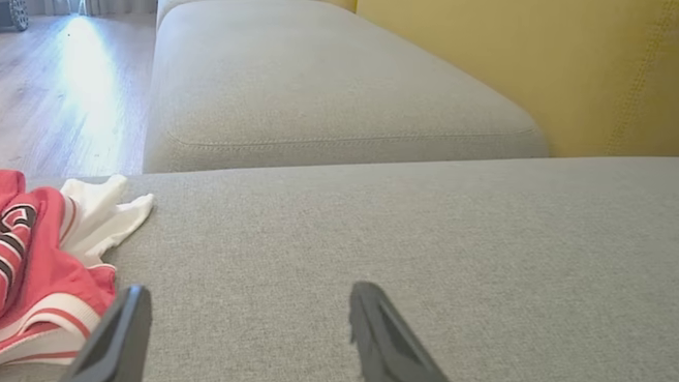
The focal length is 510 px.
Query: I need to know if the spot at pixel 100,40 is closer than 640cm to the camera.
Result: Yep.
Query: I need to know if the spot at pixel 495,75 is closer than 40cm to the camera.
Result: Nope.
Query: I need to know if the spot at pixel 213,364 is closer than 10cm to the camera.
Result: Nope.
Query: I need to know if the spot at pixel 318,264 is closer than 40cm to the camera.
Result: Yep.
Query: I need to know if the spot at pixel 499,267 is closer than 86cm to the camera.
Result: Yep.
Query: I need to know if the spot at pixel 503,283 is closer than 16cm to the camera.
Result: Nope.
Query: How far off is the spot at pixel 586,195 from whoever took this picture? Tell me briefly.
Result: It's roughly 45.8cm from the lens.
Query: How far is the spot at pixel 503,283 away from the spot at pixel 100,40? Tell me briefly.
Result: About 289.2cm.
